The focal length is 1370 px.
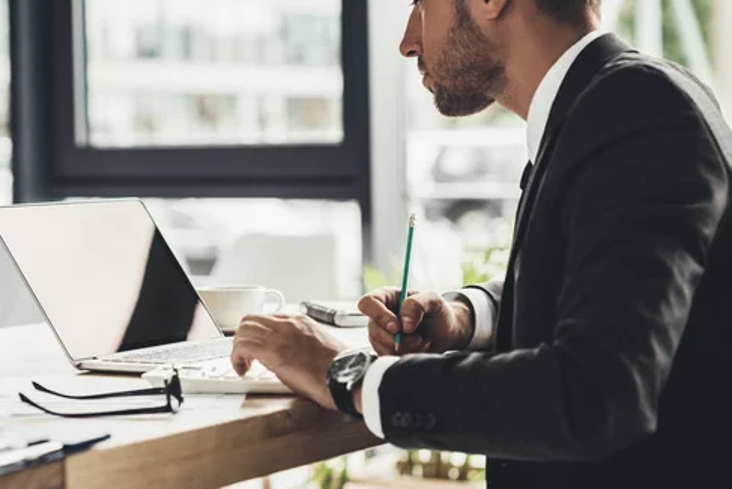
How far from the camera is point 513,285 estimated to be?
60.9 inches

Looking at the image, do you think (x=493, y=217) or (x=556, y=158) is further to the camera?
(x=493, y=217)

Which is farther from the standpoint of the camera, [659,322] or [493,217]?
[493,217]

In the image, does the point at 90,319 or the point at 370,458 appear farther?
the point at 370,458

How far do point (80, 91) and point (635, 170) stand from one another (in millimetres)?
3465

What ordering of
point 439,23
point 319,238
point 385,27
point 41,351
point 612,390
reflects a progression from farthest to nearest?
point 385,27 > point 319,238 > point 41,351 > point 439,23 > point 612,390

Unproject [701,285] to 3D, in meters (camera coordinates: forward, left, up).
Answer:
(1.42, -0.34, -0.04)

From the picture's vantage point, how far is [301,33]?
4096 mm

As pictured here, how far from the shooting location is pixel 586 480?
1430 millimetres

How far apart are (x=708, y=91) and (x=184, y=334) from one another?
2.71ft

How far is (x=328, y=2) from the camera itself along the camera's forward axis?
13.2ft

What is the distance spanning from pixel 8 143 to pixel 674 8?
7.44 ft

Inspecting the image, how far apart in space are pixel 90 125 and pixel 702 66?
207cm

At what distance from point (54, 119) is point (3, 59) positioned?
0.27 metres

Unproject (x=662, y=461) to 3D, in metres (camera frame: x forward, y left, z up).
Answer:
(1.42, -0.30, -0.22)

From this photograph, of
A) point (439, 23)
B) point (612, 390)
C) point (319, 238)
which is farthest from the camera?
point (319, 238)

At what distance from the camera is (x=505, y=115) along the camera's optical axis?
12.2 feet

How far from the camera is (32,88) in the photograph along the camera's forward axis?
453 centimetres

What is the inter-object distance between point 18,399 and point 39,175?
3102mm

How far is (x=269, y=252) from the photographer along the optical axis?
11.0 feet

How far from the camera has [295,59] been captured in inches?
162

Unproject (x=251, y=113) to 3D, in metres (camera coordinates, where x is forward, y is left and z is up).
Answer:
(4.20, 0.35, 0.40)

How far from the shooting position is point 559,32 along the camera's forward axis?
5.27 feet
